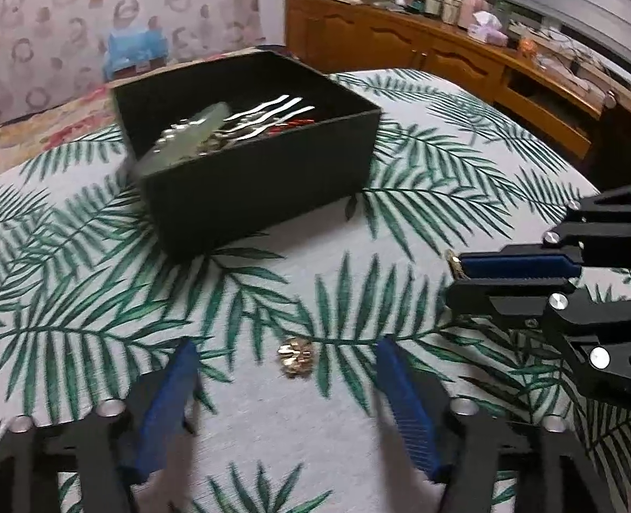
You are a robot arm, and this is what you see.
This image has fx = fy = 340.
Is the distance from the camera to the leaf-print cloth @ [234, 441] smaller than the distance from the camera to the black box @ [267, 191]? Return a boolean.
true
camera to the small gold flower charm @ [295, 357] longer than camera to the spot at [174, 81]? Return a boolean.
false
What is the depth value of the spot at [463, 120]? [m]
0.306 metres
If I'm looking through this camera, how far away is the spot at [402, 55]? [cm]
127.4 centimetres
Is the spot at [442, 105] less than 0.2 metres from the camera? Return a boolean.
false
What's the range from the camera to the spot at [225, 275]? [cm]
15.8 centimetres
